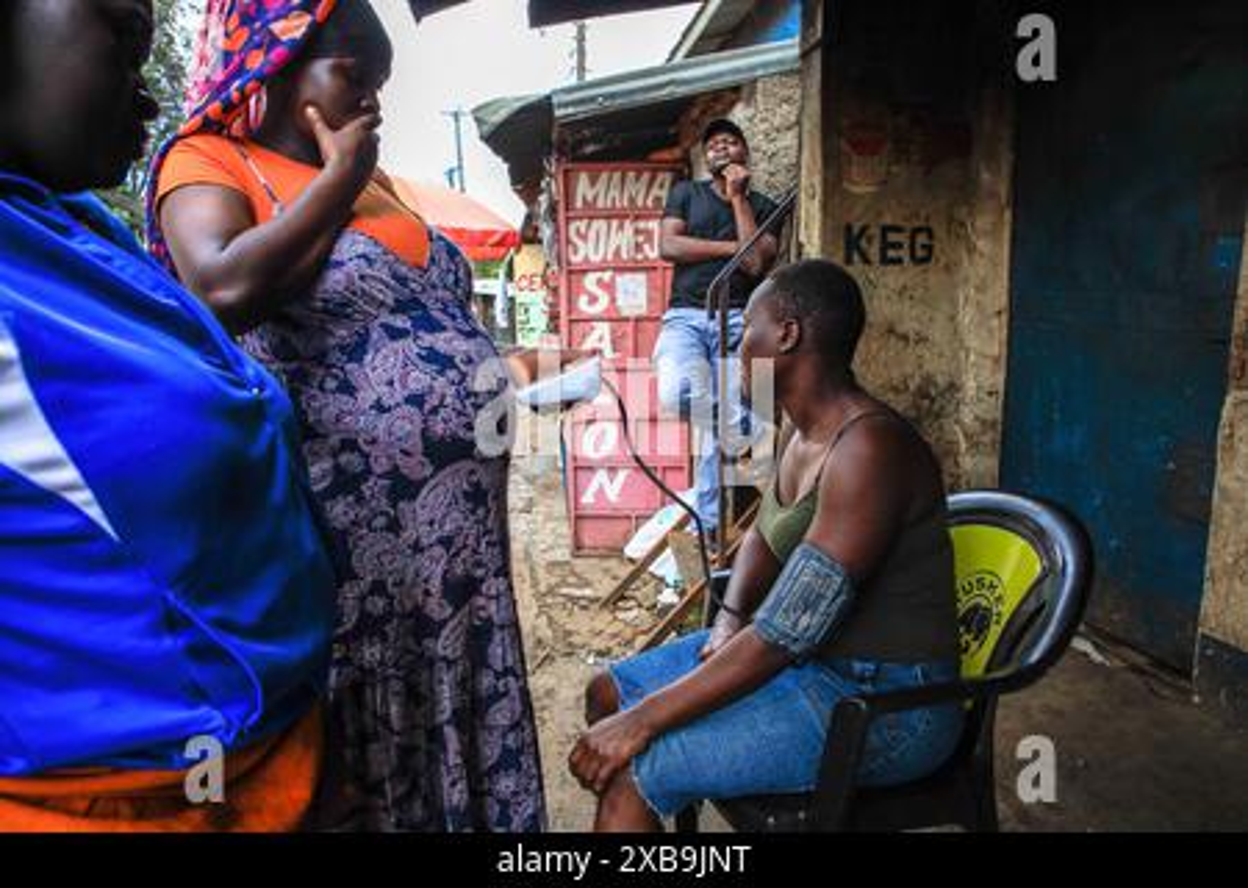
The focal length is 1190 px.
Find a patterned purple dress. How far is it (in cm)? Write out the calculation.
Location: (411, 542)
Endpoints: (367, 237), (450, 825)
Size in the image = sqrt((450 - 367)^2 + (825 - 237)^2) = 594 px
Real size: about 78.4 cm
Distance from the camera = focal length * real size / size in the image = 1190 * 78.4 / 594 = 157.1 cm
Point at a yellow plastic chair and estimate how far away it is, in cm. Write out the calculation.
Location: (999, 659)
Endpoints: (822, 831), (1071, 520)
Size in the image = sqrt((1071 - 822)^2 + (831 - 520)^2) = 398 px
Real size: about 58.5 cm
Distance from the camera = focal length * real size / size in the image = 1190 * 58.5 / 398 = 174.9 cm
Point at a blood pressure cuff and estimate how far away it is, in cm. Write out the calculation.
Location: (805, 603)
Endpoints: (783, 647), (830, 559)
Size in the image = sqrt((830 - 783)^2 + (647 - 559)^2) = 100 px
Real size: about 14.3 cm
Distance from the camera = focal length * real size / size in the image = 1190 * 14.3 / 100 = 170.2 cm
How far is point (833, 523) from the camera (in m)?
1.709
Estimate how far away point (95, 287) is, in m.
1.074
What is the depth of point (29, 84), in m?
1.070
